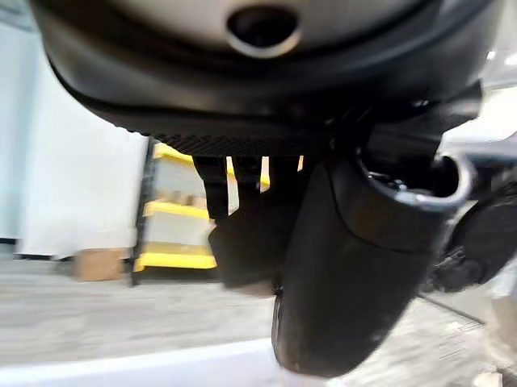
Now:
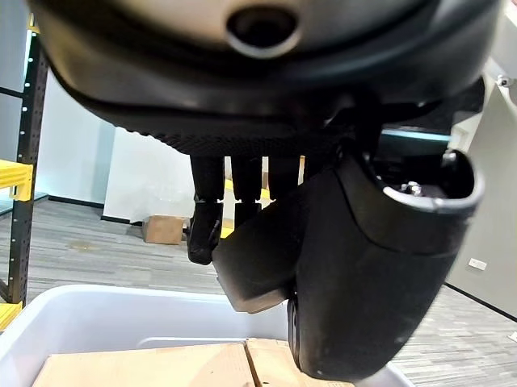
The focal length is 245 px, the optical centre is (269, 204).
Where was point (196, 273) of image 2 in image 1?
[141, 311]
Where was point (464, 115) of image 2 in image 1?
on the gripper
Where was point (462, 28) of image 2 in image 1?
on the gripper
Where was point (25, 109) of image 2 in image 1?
out of view
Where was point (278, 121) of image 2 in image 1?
on the gripper
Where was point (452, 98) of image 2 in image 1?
on the gripper
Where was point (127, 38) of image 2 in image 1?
on the gripper
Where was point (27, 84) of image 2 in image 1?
out of view
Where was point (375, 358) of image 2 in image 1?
on the gripper
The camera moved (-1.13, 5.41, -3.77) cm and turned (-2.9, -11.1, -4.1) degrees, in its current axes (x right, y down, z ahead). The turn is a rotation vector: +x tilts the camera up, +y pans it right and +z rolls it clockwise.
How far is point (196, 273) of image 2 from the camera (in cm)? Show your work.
Same point in image 1: (141, 311)
Lens distortion: small
Without the rotation = (141, 311) rotated by (2.9, 11.1, 4.1) degrees = (192, 282)
Parallax in y = 282 - 273 = 9 px, too small to triangulate
Depth by eye: about 183.3 cm
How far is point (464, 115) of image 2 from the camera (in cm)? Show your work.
Same point in image 1: it moves with the camera, so can't triangulate
Depth by eye: about 6.6 cm
